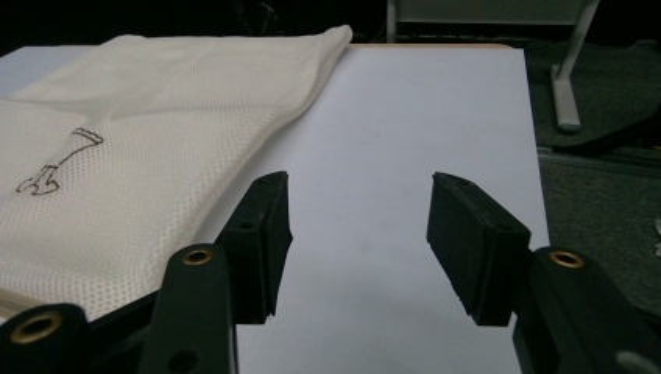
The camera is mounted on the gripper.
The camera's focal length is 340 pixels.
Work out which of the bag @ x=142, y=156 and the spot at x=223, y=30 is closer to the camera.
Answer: The bag @ x=142, y=156
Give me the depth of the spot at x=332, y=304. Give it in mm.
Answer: About 182 mm
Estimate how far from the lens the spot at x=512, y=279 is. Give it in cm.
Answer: About 7.4 cm
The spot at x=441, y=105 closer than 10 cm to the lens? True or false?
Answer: False
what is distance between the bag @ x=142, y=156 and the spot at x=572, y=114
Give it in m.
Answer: About 1.438 m
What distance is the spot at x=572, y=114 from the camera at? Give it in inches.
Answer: About 48.6 in
